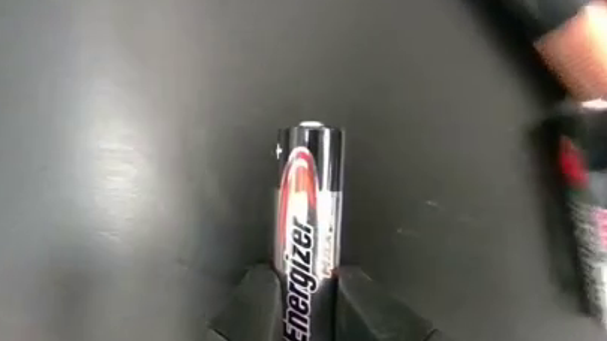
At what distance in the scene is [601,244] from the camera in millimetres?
119

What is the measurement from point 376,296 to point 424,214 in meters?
0.05

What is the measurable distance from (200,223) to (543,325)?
98mm

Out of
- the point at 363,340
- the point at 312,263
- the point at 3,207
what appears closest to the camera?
the point at 363,340

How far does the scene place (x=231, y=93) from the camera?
0.13m

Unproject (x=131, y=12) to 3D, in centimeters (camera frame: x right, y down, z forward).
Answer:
(-4.7, -4.2, 13.0)

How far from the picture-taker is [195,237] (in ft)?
0.42

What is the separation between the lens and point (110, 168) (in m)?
0.13

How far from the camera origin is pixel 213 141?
0.428 ft

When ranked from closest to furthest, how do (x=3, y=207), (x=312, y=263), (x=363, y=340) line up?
(x=363, y=340), (x=312, y=263), (x=3, y=207)

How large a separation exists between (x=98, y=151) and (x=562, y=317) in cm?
13.5

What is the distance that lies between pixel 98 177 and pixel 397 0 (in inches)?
3.69

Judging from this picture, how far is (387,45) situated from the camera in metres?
0.14

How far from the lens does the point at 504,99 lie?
13.8cm

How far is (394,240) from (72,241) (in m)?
0.09

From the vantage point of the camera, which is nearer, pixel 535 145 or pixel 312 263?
pixel 312 263

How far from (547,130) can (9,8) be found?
0.488 ft

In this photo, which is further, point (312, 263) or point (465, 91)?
point (465, 91)

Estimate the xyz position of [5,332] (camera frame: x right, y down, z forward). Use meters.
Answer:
(-0.082, 0.044, 0.123)

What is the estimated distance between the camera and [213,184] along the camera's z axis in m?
0.13

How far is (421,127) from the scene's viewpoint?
0.14m

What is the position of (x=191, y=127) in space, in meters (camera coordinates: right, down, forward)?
(-0.031, -0.011, 0.130)
